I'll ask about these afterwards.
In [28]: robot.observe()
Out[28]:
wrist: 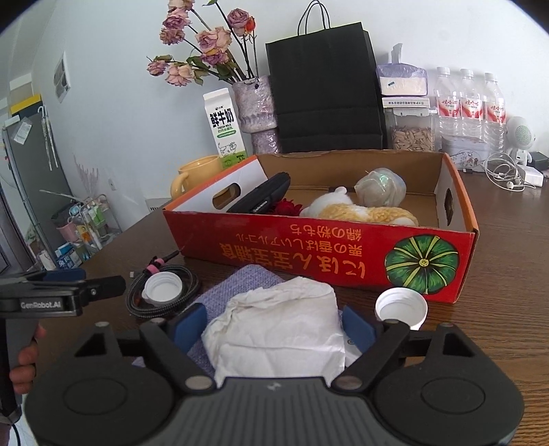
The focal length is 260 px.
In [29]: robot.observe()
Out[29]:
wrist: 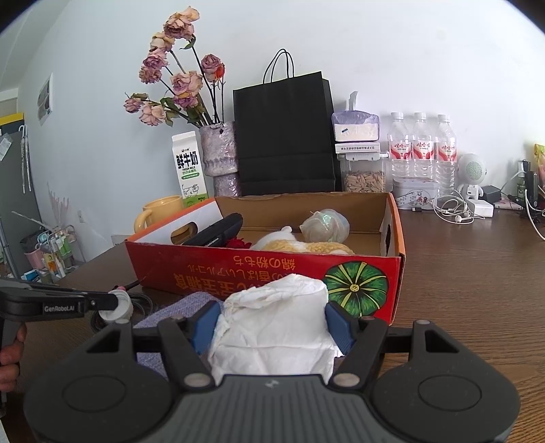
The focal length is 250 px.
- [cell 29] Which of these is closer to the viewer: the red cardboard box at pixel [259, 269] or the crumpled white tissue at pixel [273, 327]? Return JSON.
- {"estimate": "crumpled white tissue"}
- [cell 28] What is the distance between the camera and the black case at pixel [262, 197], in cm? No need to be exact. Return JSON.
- {"estimate_cm": 30}
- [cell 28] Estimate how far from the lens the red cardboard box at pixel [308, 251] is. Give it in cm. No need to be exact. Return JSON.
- {"estimate_cm": 22}
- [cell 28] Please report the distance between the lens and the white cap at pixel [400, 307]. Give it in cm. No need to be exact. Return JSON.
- {"estimate_cm": 17}
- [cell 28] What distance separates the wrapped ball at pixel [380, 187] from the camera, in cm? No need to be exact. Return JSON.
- {"estimate_cm": 28}
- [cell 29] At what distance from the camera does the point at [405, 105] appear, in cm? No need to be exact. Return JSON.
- {"estimate_cm": 52}
